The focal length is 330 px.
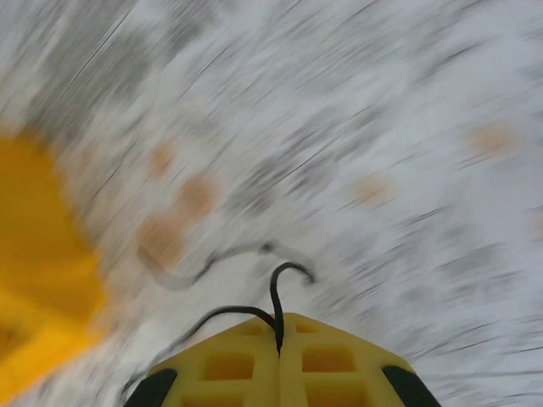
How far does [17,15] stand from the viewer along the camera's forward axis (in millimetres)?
280

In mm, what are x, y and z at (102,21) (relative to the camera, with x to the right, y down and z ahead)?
(-128, -135, 244)

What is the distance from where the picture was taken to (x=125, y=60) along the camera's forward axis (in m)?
0.234

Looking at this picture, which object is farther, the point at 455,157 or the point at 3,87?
the point at 3,87

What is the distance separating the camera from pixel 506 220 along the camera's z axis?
14.8 centimetres

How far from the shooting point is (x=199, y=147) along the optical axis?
20.8cm

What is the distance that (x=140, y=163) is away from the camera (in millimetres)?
225

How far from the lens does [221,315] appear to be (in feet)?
0.648

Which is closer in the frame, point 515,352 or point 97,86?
point 515,352

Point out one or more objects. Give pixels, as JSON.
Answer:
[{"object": "black cable", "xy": [273, 297]}]

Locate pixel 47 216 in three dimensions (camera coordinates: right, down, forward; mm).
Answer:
(-154, 9, 223)

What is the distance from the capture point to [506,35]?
0.151 metres

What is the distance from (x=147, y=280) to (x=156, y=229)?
3.5cm

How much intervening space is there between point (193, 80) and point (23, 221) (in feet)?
0.452

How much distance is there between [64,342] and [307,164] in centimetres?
18.0

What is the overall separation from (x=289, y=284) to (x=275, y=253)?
0.019 m

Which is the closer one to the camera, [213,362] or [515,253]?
[213,362]

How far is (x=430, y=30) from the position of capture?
16.3 cm
